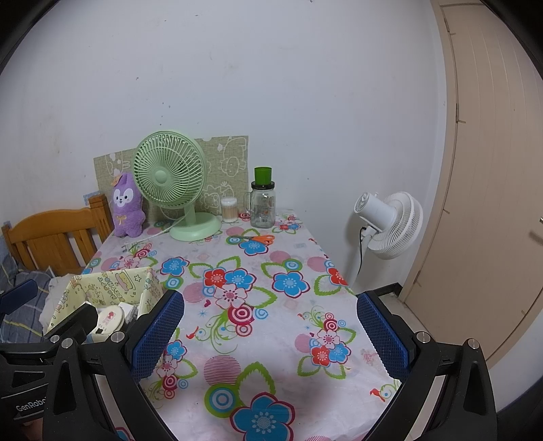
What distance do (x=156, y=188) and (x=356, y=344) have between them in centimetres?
56.3

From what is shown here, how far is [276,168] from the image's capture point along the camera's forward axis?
2.401ft

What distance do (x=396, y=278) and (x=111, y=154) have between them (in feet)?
5.670

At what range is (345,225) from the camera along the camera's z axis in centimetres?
91.7

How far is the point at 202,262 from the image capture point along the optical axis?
505mm

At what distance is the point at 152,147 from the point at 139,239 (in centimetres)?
32.2

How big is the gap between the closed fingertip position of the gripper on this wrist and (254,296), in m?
0.297

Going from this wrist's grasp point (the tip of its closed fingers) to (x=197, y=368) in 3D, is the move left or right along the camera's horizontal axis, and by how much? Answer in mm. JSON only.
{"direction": "left", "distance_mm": 114}

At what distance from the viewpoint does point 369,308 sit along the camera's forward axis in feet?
0.299

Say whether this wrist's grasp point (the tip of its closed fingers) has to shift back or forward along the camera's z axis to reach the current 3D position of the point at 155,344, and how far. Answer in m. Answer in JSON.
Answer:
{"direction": "back", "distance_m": 0.057}

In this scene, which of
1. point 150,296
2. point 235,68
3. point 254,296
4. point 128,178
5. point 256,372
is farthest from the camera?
point 128,178

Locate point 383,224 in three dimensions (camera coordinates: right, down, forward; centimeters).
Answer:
(43.7, -3.3, 71.5)

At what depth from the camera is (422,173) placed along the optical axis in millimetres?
867

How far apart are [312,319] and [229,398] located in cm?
20.6

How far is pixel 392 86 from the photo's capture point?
24.51 inches

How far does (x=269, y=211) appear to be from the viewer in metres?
0.648

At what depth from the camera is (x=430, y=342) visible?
0.178ft

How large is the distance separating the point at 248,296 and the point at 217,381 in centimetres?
19.0

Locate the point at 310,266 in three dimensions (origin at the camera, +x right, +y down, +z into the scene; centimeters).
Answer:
(10.0, 8.2, 49.9)

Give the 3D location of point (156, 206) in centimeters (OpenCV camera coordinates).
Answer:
(-42.3, -9.7, 69.7)

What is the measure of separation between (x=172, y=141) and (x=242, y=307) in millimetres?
406

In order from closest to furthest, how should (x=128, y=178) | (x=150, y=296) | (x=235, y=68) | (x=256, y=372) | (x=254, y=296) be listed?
1. (x=256, y=372)
2. (x=150, y=296)
3. (x=254, y=296)
4. (x=235, y=68)
5. (x=128, y=178)

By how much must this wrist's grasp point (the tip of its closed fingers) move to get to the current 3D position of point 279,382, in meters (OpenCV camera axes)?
(0.013, 0.182, 0.120)

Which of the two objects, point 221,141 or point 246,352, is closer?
point 246,352

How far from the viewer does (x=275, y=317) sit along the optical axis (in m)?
0.364

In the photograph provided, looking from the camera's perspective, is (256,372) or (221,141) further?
(221,141)

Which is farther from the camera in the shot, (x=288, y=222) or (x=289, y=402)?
(x=288, y=222)
